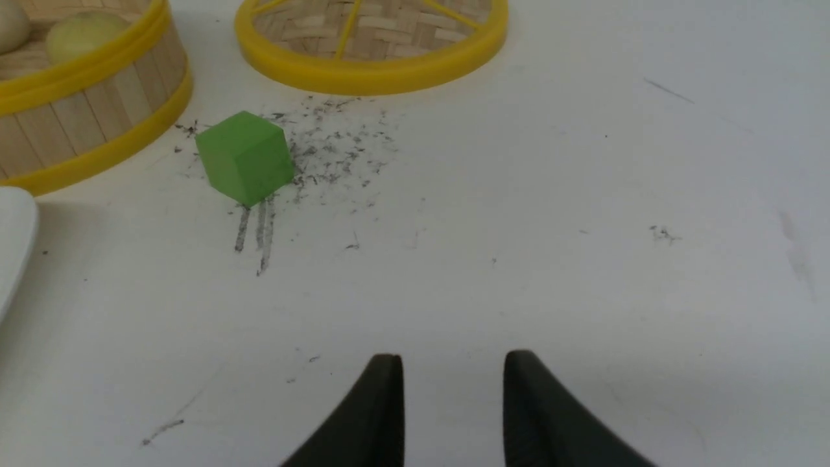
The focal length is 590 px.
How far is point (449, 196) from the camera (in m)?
0.336
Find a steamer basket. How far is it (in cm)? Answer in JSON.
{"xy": [358, 47], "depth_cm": 42.5}
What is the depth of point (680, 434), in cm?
22.8
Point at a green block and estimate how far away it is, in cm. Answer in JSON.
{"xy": [243, 146], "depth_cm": 31.2}
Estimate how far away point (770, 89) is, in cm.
41.3
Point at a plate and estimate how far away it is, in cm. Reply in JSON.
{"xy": [18, 208], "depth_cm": 29.3}
